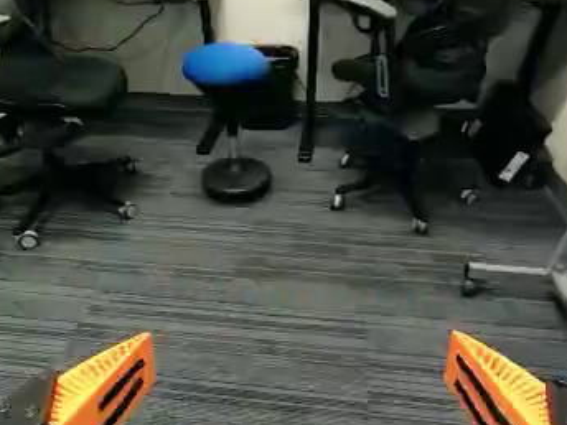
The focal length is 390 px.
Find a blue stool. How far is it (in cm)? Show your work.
Location: (229, 73)
Edges: (225, 43), (229, 201)
Size in the image = sqrt((229 - 225)^2 + (201 - 43)^2) = 158 px
True size: about 61.6 cm
Distance from the camera = focal length * true size / size in the image = 390 * 61.6 / 158 = 152.1 cm
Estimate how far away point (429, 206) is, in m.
1.76
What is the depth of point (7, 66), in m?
1.43
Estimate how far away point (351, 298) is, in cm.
134.3
